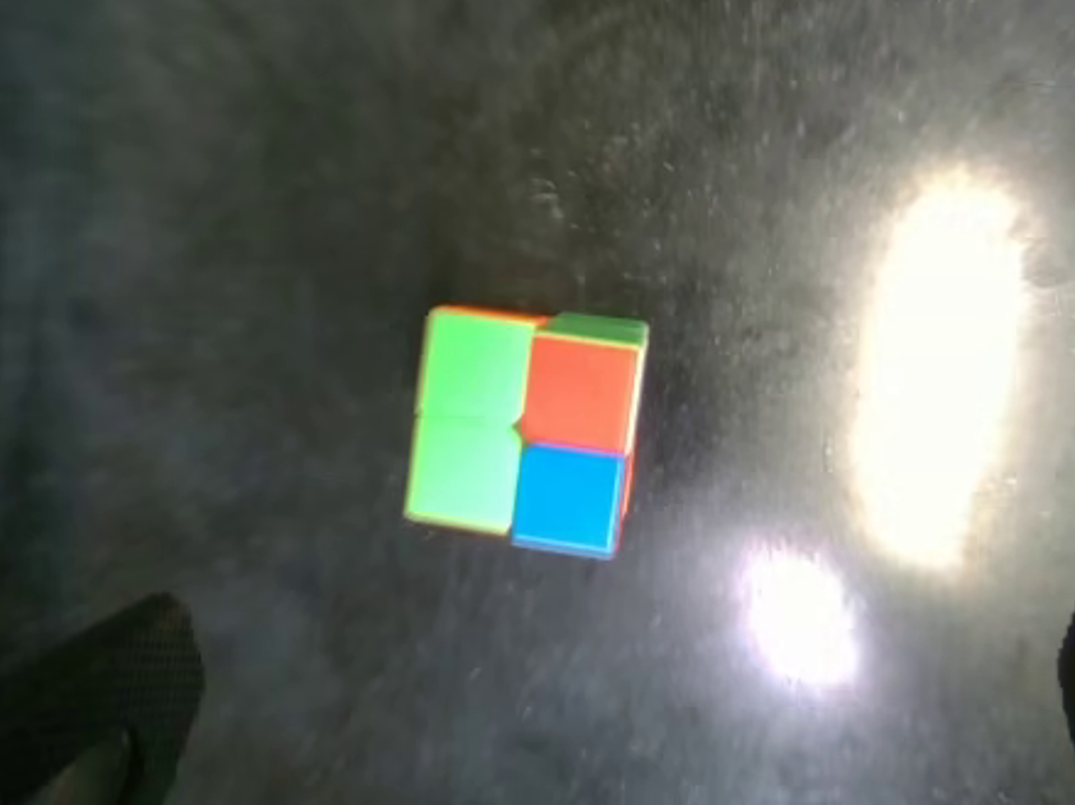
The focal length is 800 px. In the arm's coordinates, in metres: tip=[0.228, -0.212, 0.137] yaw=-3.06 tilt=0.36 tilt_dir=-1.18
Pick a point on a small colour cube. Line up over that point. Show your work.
Small colour cube: pixel (532, 434)
Where the gripper would land: (631, 447)
Offset right in the image ≈ -0.023 m
Offset up in the image ≈ 0.003 m
Image right, in the arm's axes = (cos(yaw), sin(yaw)) = (cos(-3.06), sin(-3.06)) = (-0.997, -0.082)
Image up, in the arm's axes = (-sin(yaw), cos(yaw)) = (0.082, -0.997)
Move = offset right * image right + offset up * image up = -0.023 * (-0.997, -0.082) + 0.003 * (0.082, -0.997) = (0.023, -0.001) m
New position = tip + move = (0.228, -0.212) + (0.023, -0.001) = (0.251, -0.213) m
Distance to move = sqrt(0.023^2 + (-0.001)^2) = 0.023 m
Already lined up (within 0.02 m)? 0.023 >= 0.02, so no
